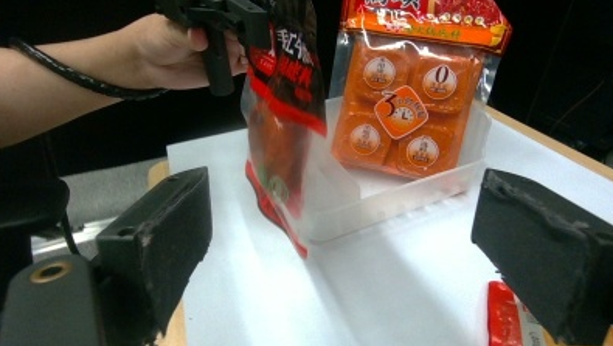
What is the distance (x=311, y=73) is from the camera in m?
0.180

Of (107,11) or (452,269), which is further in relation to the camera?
(107,11)

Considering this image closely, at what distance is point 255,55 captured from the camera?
0.218 metres

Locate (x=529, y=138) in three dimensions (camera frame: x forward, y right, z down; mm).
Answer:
(481, 322, -49)

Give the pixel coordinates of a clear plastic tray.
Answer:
[399,191]

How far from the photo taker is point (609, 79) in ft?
3.900

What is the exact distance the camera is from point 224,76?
0.316 m

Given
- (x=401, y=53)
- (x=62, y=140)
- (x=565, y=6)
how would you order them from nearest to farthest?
(x=401, y=53) < (x=565, y=6) < (x=62, y=140)

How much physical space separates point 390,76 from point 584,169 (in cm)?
27.5

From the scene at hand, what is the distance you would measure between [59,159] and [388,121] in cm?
143.0

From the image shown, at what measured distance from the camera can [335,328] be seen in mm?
279

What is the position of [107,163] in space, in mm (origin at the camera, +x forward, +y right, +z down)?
(1413, -833, -39)

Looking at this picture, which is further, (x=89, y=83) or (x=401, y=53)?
(x=401, y=53)

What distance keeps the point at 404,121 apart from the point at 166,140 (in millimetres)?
1269

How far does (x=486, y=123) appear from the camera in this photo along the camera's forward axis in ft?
1.215

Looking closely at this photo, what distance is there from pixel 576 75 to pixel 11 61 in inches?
63.36

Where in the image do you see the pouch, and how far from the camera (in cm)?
[284,109], 20.0 cm

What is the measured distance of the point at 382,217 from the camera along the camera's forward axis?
0.365 meters

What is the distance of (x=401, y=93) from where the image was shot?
15.25 inches
